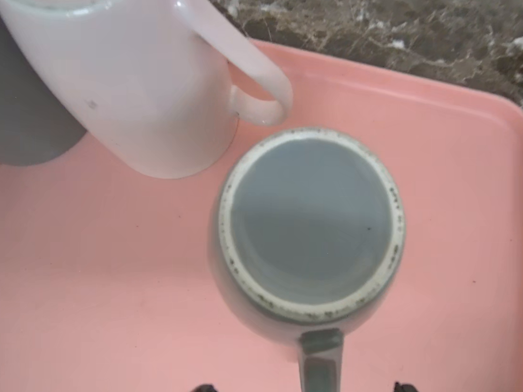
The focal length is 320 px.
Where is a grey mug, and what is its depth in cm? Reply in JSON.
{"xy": [307, 229], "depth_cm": 9.2}
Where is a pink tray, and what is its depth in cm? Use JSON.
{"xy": [44, 324], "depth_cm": 17.3}
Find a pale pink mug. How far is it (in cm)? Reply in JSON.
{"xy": [130, 45], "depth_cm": 11.0}
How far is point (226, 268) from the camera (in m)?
0.09
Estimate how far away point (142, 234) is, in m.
0.18
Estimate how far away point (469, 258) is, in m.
0.20
